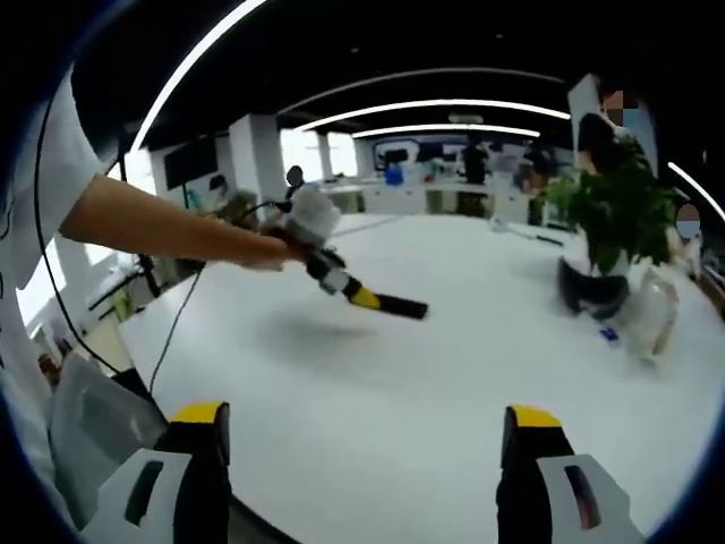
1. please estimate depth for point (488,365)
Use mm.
about 276 mm
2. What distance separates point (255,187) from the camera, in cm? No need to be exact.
about 333 cm
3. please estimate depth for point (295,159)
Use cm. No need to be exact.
about 406 cm
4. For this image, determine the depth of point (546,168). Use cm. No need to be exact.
about 216 cm
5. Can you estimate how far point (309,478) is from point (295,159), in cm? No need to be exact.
about 498 cm
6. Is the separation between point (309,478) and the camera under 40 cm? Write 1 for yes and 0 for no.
1
